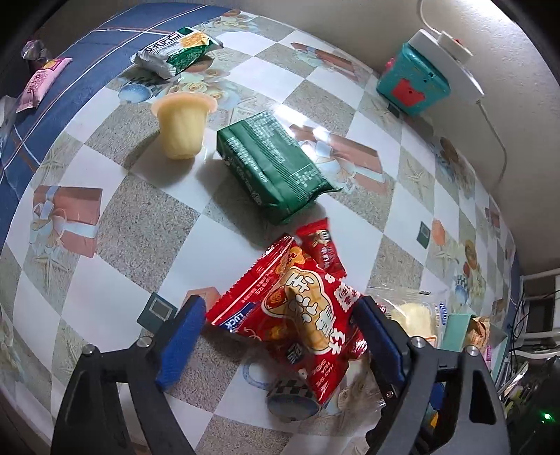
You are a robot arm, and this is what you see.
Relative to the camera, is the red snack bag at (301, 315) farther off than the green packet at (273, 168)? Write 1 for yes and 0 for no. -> 0
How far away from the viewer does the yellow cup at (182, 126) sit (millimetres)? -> 109 mm.
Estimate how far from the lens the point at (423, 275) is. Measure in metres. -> 0.178 m.
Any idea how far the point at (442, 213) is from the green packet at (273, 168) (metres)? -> 0.220 m.
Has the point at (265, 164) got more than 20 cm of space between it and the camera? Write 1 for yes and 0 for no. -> 0
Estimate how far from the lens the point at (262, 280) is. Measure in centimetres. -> 11.7 cm.
